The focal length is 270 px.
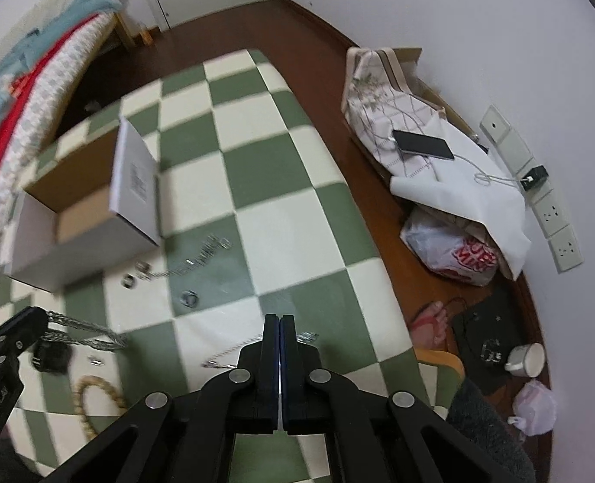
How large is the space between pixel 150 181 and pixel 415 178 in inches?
19.31

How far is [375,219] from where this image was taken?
698 millimetres

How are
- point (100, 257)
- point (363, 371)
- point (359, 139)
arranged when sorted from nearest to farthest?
point (363, 371) → point (100, 257) → point (359, 139)

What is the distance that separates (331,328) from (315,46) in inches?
54.06

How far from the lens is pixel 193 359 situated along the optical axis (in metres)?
0.185

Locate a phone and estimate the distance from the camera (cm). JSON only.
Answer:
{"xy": [424, 144], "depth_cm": 54.4}

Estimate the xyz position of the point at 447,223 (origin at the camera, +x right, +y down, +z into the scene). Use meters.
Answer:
(0.337, -0.043, 0.533)

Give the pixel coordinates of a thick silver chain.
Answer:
[82, 335]

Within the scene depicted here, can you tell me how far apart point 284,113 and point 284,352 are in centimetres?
26.3

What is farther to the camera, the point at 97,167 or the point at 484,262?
the point at 484,262

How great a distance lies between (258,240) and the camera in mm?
220

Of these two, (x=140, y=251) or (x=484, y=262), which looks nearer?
(x=140, y=251)

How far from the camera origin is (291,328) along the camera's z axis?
10.7cm

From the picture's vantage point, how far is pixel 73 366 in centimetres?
17.8

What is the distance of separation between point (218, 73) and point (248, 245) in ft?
0.923

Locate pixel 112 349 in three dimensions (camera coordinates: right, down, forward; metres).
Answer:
(-0.169, 0.098, 0.187)

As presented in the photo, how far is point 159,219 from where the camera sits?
23.4 centimetres

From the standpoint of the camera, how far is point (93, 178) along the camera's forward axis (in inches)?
9.45

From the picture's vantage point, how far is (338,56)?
1033 mm
